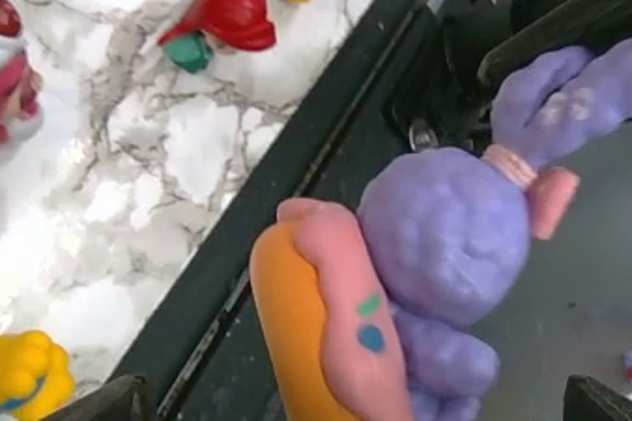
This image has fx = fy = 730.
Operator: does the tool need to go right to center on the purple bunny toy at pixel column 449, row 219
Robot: yes
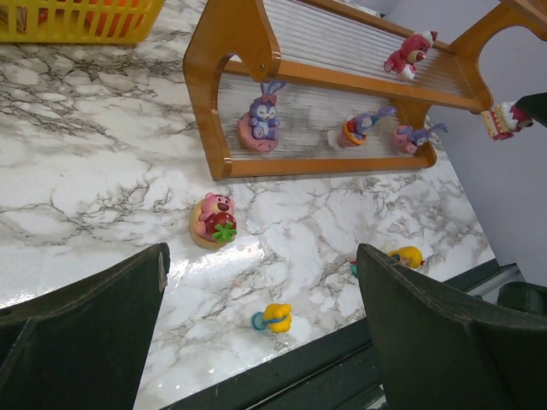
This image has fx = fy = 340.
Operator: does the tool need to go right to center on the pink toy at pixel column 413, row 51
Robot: yes
